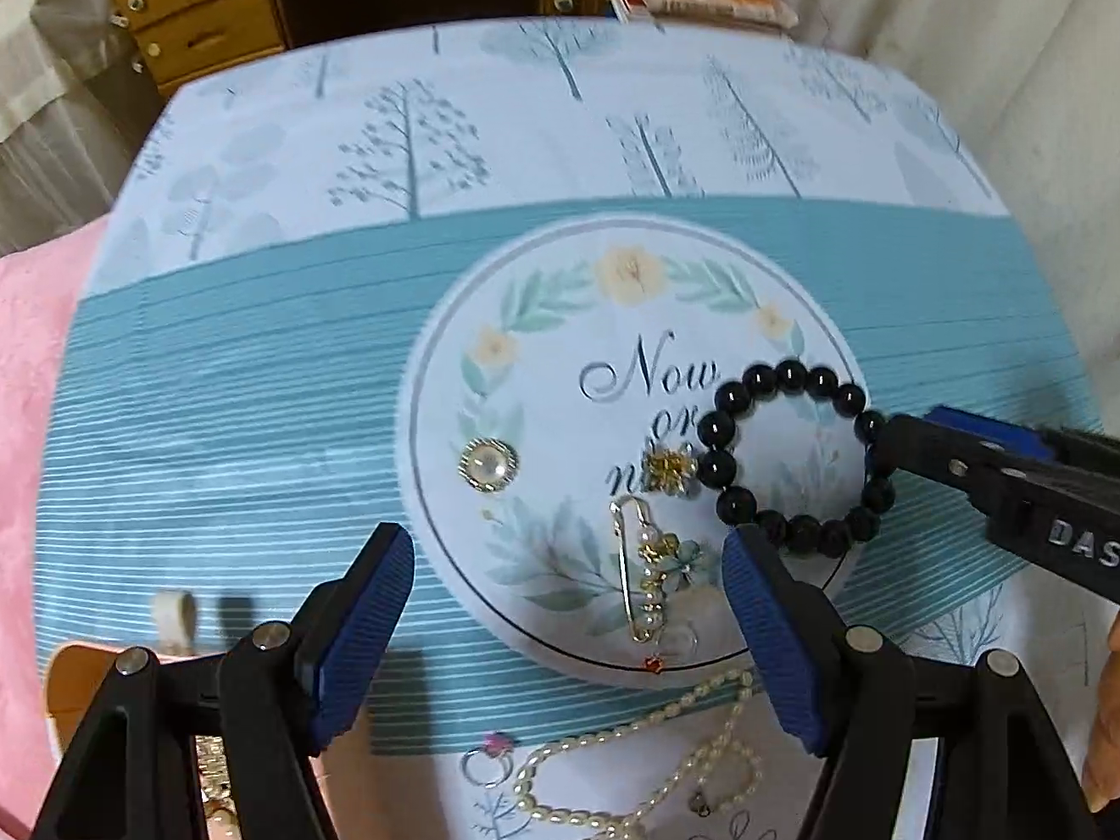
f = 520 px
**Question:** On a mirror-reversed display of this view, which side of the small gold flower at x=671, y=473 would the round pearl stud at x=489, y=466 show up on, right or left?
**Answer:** right

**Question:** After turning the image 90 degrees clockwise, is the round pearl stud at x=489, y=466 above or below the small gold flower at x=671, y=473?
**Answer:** above

